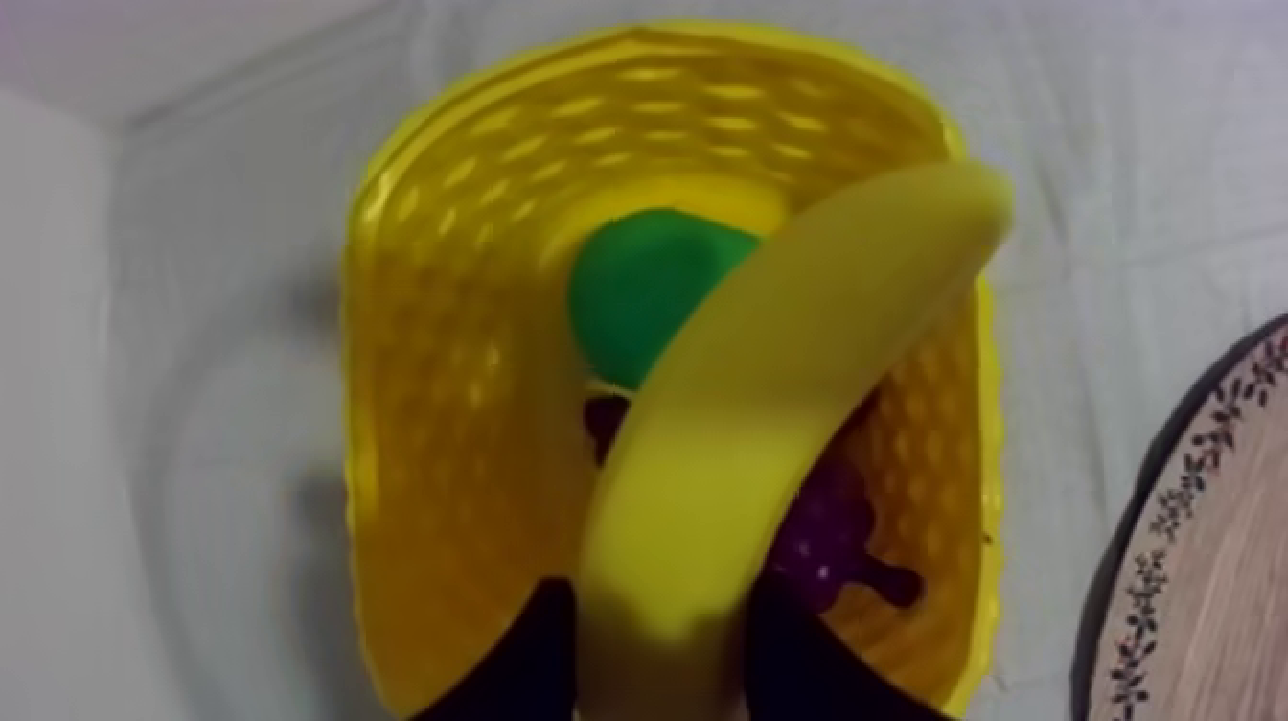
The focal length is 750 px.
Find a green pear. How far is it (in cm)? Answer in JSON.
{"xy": [643, 288], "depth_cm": 25.3}
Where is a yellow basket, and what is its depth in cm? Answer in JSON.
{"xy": [432, 384], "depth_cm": 25.1}
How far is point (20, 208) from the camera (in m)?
0.295
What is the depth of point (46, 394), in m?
0.306
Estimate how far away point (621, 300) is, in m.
0.256
